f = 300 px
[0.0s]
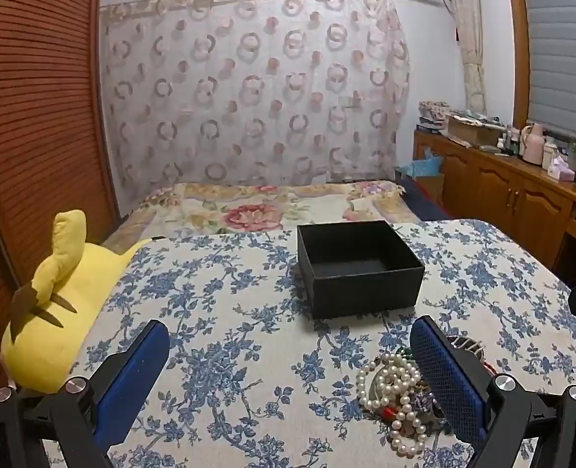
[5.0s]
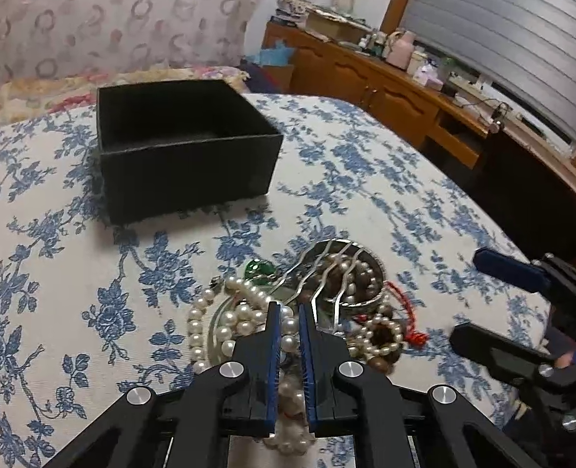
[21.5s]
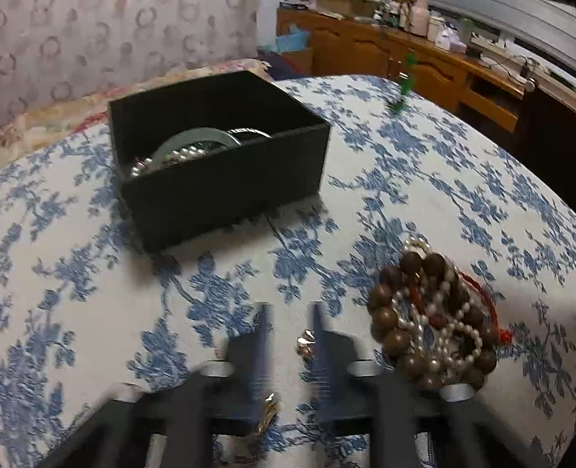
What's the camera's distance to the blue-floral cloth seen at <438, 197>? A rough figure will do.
228 mm
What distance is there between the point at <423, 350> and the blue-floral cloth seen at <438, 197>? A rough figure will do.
141 mm
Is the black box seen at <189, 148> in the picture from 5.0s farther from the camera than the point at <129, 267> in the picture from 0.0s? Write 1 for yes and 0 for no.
0
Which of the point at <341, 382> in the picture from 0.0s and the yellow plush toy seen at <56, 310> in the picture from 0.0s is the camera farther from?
The yellow plush toy seen at <56, 310> in the picture from 0.0s
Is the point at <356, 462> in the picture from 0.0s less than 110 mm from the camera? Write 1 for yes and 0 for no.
0
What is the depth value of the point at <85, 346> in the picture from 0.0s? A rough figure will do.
270 mm
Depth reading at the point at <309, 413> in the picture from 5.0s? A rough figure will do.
67 mm
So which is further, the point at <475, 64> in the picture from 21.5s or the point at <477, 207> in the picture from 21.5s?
The point at <475, 64> in the picture from 21.5s
